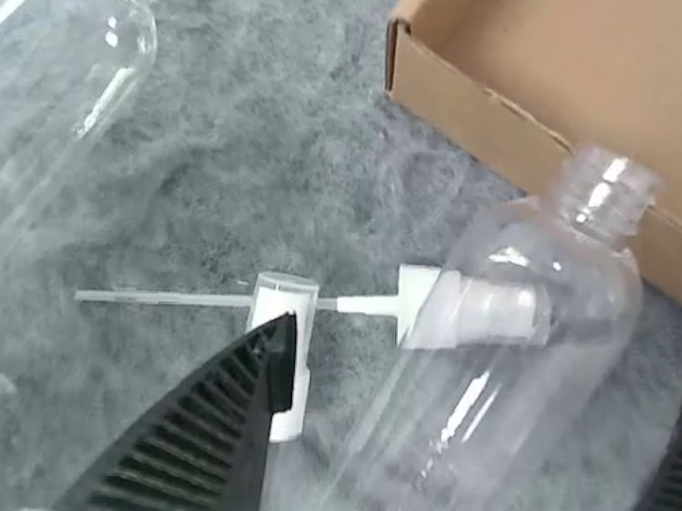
How far is the grey carpet @ 257,143 from where the picture was taken, in centimeters? Looks like 19.2 cm.
Please tell me the depth of the cardboard box @ 529,49 as seen from the camera. In centimeters, please. It's about 19.6 cm away.
Pixel 234,137 from the cardboard box @ 529,49, distance, in centimeters? Roughly 10.0 cm in a straight line.
I'd like the distance from the camera to pixel 196,357. In centimeters, please. About 18.8 cm from the camera.
Where along the depth axis is pixel 368,110, counting from the camera, in centimeters? The depth is 19.1 cm.
